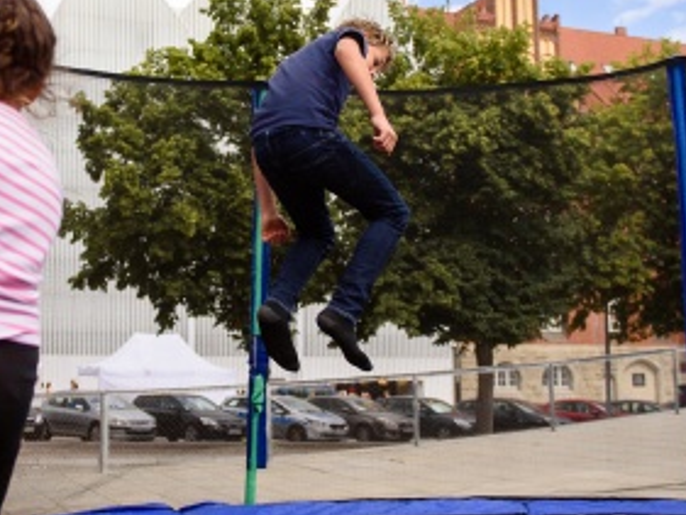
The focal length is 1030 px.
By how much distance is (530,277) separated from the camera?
455 centimetres

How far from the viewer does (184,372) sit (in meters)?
4.76

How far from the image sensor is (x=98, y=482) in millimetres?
4629

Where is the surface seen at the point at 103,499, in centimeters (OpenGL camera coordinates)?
(-108, -110, -459)

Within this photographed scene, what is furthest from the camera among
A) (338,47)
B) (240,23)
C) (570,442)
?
(240,23)

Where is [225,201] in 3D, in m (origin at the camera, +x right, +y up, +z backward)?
(-0.51, 0.25, -4.46)

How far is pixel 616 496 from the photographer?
4.48m

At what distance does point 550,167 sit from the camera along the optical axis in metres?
4.52

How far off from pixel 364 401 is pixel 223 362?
2.55 metres

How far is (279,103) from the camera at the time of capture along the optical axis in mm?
2647

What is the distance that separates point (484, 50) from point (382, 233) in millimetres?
11805

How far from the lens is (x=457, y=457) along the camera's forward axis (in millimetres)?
5999

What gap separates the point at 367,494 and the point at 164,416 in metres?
1.24

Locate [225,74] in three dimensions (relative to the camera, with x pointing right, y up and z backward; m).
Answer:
(-1.46, 2.28, -12.61)

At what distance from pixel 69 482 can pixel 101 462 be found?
33 centimetres

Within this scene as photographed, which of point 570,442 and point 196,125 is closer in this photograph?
point 196,125

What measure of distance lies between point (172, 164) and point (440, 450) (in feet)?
8.94

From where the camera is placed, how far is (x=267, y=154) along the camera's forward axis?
104 inches

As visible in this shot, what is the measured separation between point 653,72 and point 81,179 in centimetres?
237

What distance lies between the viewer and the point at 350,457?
6.43m

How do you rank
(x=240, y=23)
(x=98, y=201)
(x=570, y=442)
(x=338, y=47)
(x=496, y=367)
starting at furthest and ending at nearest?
(x=240, y=23) > (x=570, y=442) > (x=496, y=367) > (x=98, y=201) > (x=338, y=47)

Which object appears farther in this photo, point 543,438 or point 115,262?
point 543,438

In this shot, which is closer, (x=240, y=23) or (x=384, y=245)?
(x=384, y=245)
